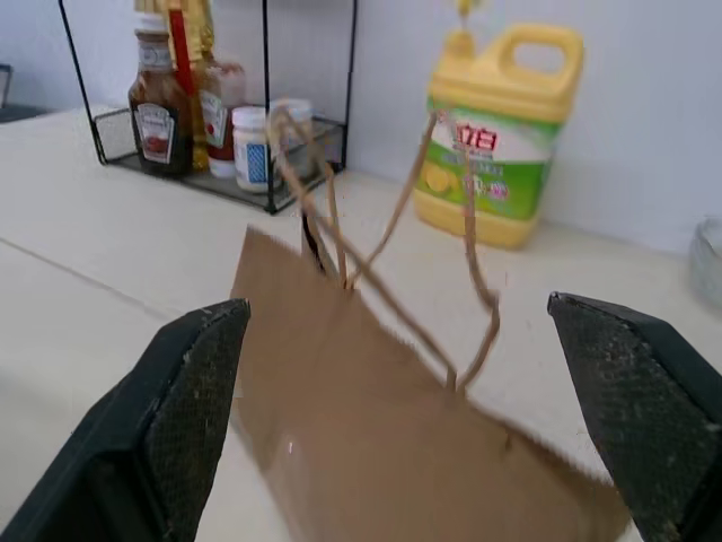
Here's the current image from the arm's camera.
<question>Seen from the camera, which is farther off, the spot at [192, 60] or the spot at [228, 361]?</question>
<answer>The farther one is the spot at [192, 60].</answer>
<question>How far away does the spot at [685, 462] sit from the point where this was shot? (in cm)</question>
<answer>That's 6.2 cm.</answer>
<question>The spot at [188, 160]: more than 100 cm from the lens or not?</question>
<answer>no</answer>
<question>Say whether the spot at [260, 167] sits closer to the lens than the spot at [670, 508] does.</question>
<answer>no</answer>
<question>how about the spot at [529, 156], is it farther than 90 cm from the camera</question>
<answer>no</answer>
